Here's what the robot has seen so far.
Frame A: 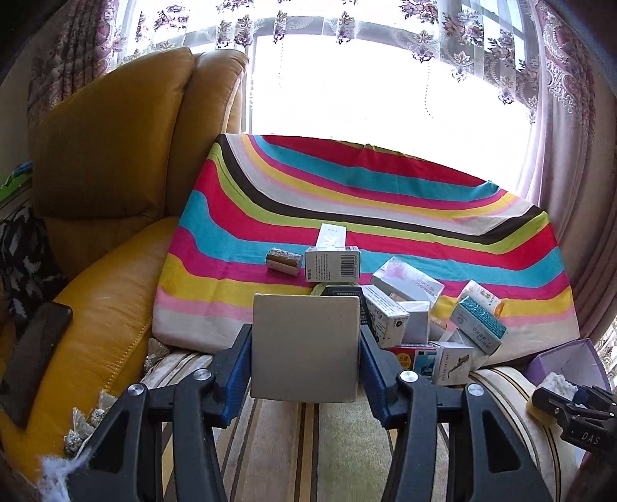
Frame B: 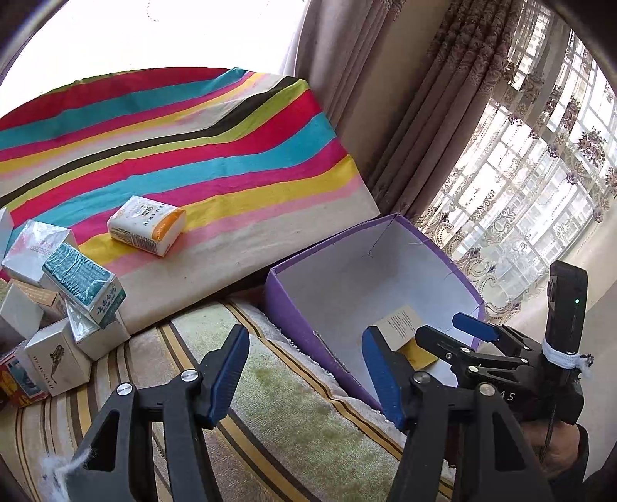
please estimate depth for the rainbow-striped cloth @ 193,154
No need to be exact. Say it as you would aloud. three hundred forty-one millimetres
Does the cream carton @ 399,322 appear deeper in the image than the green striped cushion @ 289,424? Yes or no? yes
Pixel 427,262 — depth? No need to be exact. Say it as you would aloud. four hundred two millimetres
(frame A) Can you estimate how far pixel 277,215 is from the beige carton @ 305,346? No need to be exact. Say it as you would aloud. four hundred one millimetres
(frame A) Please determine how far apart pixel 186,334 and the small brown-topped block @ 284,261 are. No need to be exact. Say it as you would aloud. one hundred fifty-seven millimetres
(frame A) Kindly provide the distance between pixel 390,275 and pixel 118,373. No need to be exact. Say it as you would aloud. three hundred thirty-seven millimetres
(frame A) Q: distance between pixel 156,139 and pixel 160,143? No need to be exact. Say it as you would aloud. twelve millimetres
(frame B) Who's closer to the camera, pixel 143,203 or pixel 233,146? pixel 143,203
